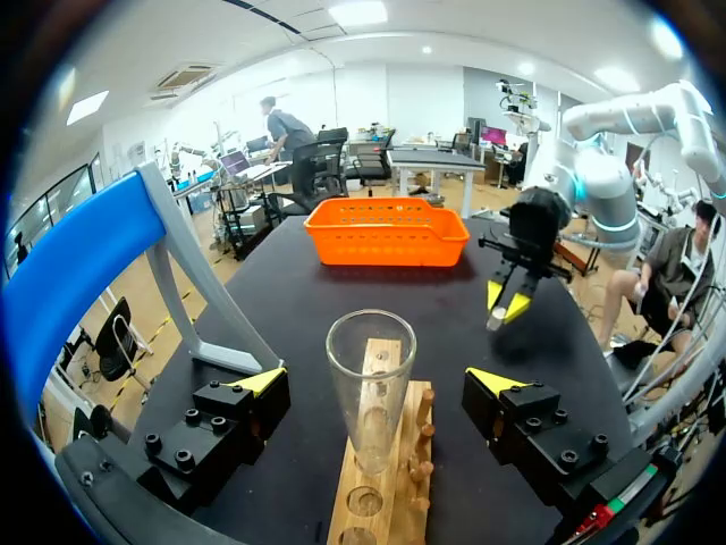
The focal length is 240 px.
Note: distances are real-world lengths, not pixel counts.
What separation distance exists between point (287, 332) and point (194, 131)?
573.8cm

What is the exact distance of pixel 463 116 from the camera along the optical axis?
3898 millimetres

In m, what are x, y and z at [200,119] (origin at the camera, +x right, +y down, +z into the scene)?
(-3.816, -3.596, 3.262)

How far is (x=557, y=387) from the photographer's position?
223 millimetres

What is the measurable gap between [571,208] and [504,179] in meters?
4.74

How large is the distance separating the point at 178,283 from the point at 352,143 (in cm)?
313.3

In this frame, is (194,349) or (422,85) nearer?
(194,349)

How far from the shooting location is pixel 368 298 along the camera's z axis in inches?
14.98

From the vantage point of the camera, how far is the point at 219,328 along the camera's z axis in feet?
1.09

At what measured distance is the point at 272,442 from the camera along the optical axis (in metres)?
0.20

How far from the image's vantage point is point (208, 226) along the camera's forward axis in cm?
292.6

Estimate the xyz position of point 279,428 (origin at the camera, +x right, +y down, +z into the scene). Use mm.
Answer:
(-103, 157, 213)

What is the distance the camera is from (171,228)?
0.480ft

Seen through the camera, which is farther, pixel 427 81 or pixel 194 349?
pixel 427 81

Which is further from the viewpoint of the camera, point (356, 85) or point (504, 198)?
point (356, 85)

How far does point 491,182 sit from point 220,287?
5.07m

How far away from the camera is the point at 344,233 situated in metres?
0.40

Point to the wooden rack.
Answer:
[391, 512]
